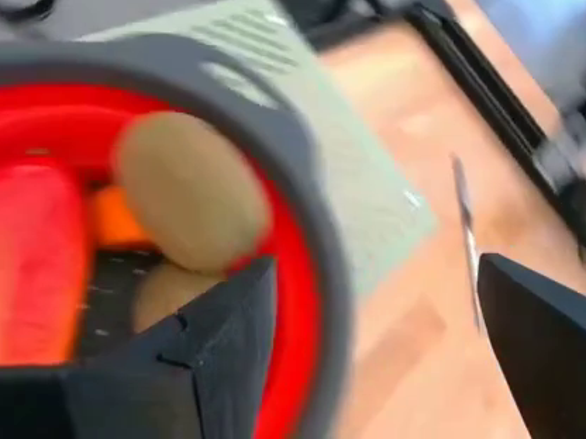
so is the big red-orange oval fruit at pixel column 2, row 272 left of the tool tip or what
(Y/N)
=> Y
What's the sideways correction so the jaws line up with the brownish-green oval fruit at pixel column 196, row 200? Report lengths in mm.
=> 64 millimetres left
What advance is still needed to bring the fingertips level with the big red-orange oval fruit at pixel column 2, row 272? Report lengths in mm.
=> 42 millimetres
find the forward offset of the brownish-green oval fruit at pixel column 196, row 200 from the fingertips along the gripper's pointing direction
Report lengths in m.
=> 0.069 metres
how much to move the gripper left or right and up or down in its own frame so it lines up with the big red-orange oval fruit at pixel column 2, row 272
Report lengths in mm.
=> 126 millimetres left / 26 millimetres down
